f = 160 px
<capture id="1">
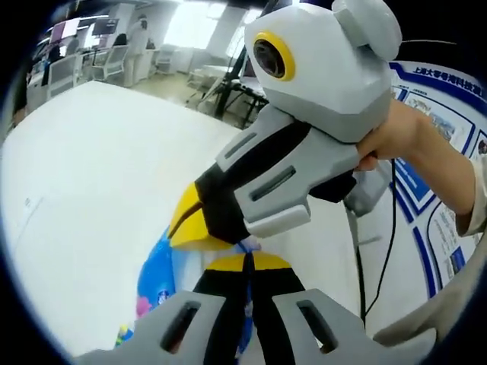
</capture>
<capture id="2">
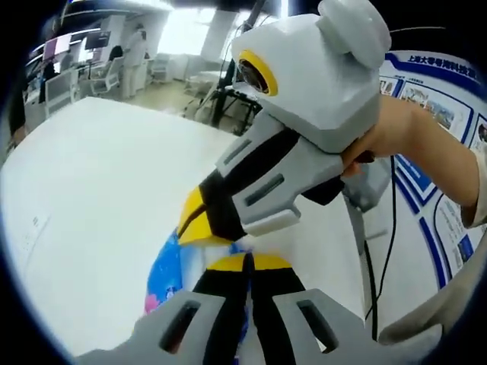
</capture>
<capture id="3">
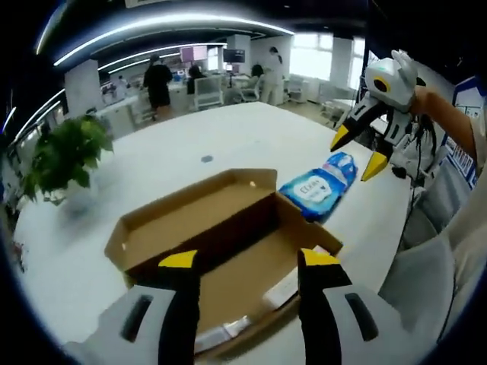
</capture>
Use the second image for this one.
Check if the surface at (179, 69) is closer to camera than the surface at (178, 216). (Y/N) N.
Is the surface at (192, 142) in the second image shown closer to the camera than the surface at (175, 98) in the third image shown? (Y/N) Y.
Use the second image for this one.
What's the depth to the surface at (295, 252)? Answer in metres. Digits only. 0.226
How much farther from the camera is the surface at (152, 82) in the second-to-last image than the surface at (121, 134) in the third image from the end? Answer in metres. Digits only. 2.700
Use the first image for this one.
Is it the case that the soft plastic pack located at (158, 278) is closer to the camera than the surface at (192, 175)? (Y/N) Y.
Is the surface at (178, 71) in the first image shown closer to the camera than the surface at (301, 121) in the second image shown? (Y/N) N.
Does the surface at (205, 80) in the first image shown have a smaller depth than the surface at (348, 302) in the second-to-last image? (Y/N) N.
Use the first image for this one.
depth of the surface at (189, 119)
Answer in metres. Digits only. 0.376
